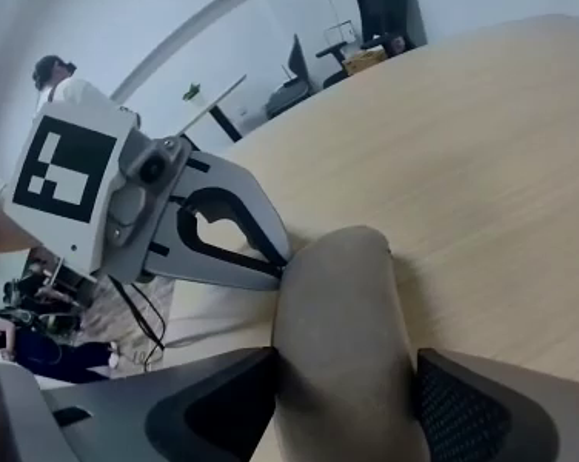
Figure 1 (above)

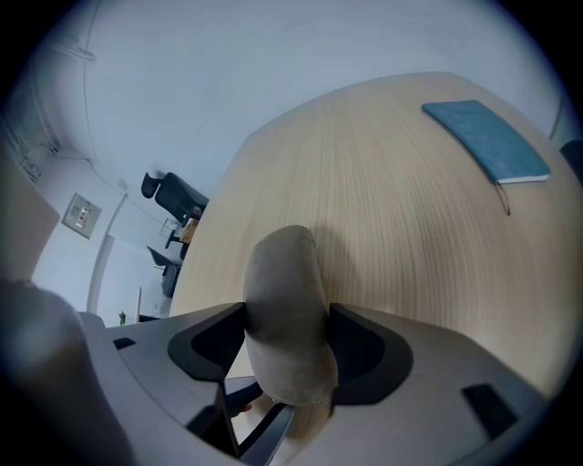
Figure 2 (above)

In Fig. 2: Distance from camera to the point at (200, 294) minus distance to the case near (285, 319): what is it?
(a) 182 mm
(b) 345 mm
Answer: a
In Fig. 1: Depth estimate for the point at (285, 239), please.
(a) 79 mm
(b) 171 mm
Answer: b
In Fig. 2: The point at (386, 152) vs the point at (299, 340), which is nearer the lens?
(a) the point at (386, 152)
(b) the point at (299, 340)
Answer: b
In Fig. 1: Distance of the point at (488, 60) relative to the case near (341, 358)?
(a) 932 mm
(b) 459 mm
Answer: b
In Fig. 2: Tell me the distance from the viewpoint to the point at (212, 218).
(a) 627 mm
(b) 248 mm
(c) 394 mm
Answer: c
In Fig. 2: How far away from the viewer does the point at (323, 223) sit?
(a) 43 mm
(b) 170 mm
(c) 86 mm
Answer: b
